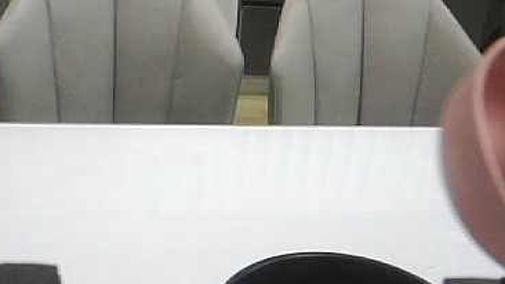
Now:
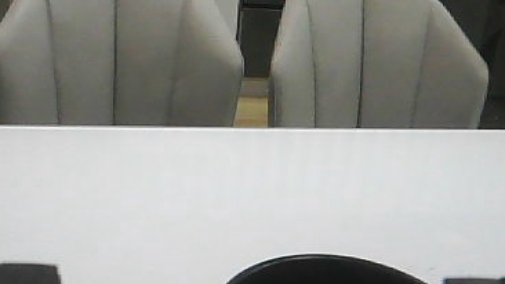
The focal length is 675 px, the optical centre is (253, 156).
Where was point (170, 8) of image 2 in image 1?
[169, 6]
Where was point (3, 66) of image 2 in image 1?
[2, 64]
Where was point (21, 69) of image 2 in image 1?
[20, 67]
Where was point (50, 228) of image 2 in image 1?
[50, 226]
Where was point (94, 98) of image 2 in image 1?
[94, 96]
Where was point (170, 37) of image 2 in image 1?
[170, 35]
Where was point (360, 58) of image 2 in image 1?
[360, 56]
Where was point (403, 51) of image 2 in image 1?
[403, 49]
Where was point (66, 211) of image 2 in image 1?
[66, 209]
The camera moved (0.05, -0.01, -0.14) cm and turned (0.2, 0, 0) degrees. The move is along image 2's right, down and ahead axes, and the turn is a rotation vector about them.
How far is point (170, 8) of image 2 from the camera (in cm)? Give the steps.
Same point in image 1: (169, 6)
Lens distortion: small
Corrected for the turn = (169, 6) rotated by (-0.2, 0, 0) degrees = (169, 8)
Parallax in x = 169 - 170 = -1 px, too small to triangulate
Estimated depth ≈ 137.0 cm
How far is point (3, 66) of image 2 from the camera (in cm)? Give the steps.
Same point in image 1: (2, 64)
Lens distortion: small
Corrected for the turn = (2, 64) rotated by (-0.2, 0, 0) degrees = (2, 66)
Parallax in x = 2 - 3 = -1 px, too small to triangulate
Estimated depth ≈ 122.4 cm
